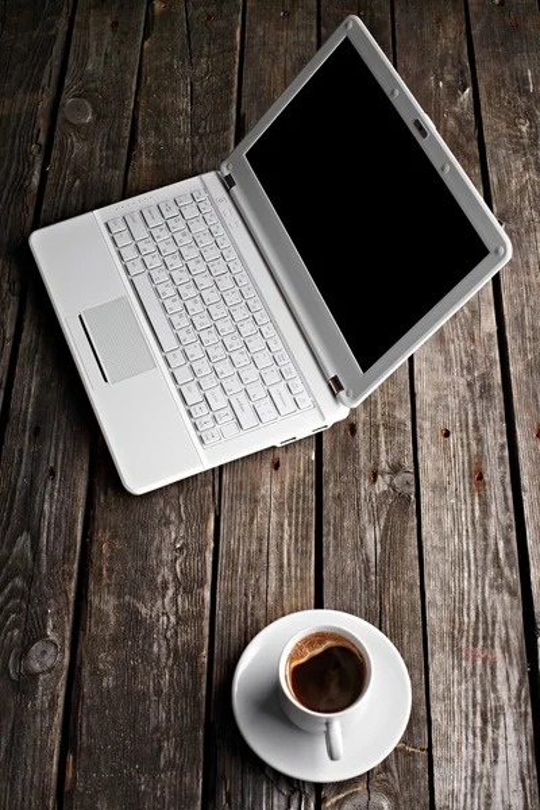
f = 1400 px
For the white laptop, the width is 0.29 meters.
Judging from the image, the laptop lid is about 0.33 meters long.
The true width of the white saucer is 0.16 meters.
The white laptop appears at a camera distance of 1.53 meters.
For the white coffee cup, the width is 0.08 meters.
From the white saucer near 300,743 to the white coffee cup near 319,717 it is 0.08 meters.
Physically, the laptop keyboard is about 0.27 meters in length.
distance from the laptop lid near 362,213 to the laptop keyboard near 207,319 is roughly 0.21 meters
